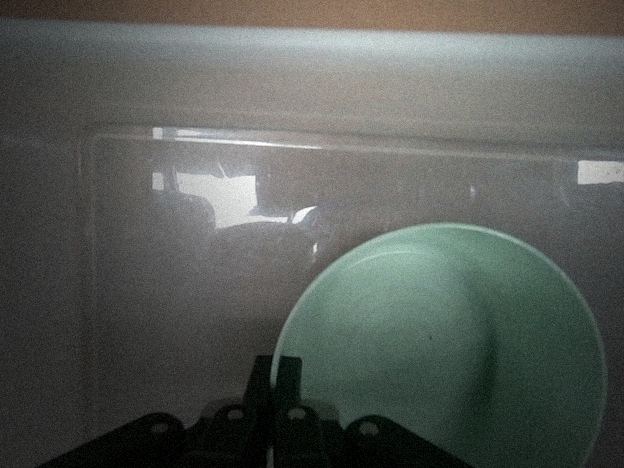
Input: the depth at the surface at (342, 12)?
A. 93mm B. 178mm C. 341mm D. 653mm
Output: B. 178mm
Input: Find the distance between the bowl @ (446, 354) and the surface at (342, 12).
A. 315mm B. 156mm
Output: B. 156mm
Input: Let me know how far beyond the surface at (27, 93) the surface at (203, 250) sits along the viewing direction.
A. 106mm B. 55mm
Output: B. 55mm
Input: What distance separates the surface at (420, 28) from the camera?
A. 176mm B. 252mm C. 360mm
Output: A. 176mm
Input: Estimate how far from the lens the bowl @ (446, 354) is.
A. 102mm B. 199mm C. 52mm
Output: B. 199mm
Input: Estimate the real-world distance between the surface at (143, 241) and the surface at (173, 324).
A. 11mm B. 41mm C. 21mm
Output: B. 41mm
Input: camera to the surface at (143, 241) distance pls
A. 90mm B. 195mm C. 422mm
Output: B. 195mm
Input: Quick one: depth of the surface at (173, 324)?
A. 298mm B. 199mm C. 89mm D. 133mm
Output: B. 199mm
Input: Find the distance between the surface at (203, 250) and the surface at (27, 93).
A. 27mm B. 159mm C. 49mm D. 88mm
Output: D. 88mm
